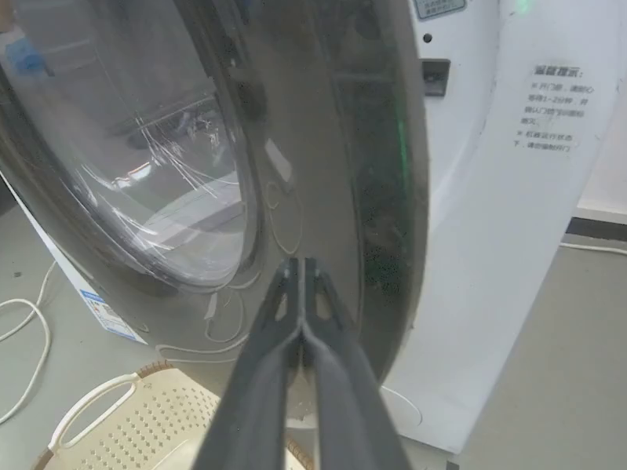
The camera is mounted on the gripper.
(1) distance from camera to pixel [0, 395], in m? Digits only.
Solution: 0.615
(2) Do you think pixel [611, 246] or pixel [554, 101] is closer to the camera?
Solution: pixel [554, 101]
(3) How far away does pixel [490, 131] sit from the point where this was shot, in m? Digits only.
Solution: 0.229
(4) how far apart pixel [554, 101] and pixel [541, 270]
(Unit: m) Digits only.
Solution: 0.120
(5) How far is pixel [592, 107] from me, looking through this camera, in m? Digits only.
Solution: 0.203
(6) How far away does pixel [541, 270] sit from the point where this was shot, in m? Digits only.
Solution: 0.274
(7) From where this photo was taken, how far away is pixel [523, 56], in m? Digits only.
Solution: 0.201
